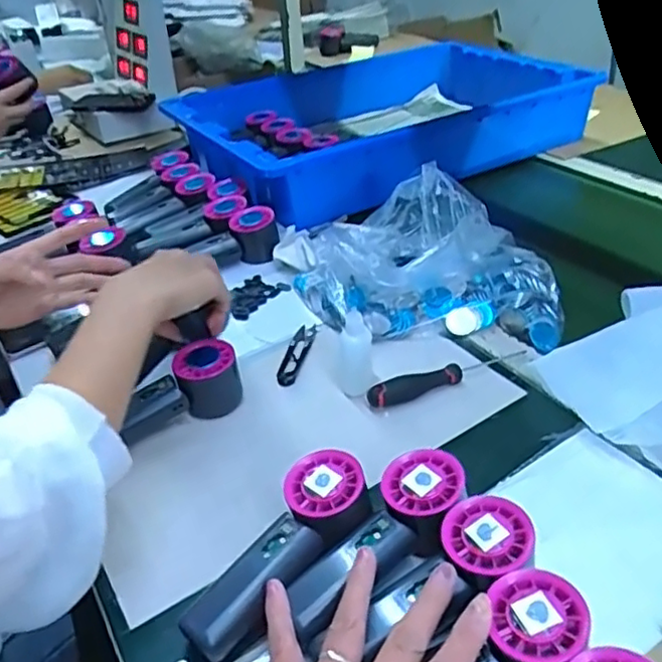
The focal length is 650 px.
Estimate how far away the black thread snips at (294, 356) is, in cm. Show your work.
Edges: (312, 326), (283, 387)
Physical size ≈ 6.9 cm
Apparent size = √((312 − 283)² + (387 − 326)²) = 68 px
Distance = focal length × physical size / apparent size = 650 × 6.9 / 68 = 66.0 cm
